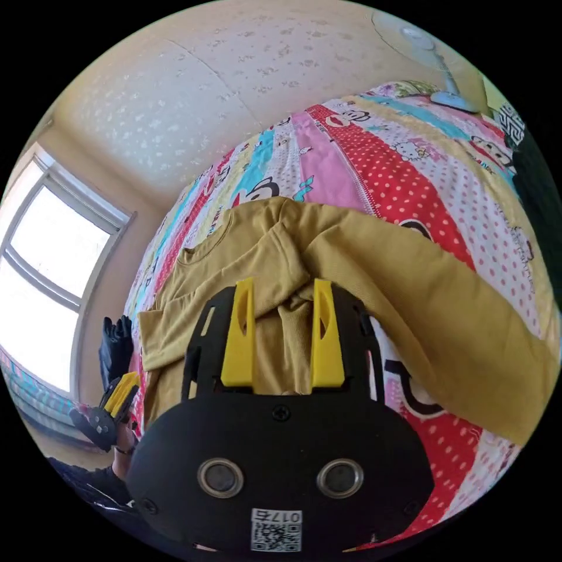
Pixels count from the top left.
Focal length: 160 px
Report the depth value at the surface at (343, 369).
The surface at (343, 369) sits about 6.2 centimetres away.
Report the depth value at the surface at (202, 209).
The surface at (202, 209) sits about 54.1 centimetres away.
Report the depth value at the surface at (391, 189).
The surface at (391, 189) sits about 18.4 centimetres away.
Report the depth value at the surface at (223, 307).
The surface at (223, 307) sits about 9.1 centimetres away.
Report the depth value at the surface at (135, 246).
The surface at (135, 246) sits about 105.3 centimetres away.
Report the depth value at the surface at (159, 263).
The surface at (159, 263) sits about 58.3 centimetres away.
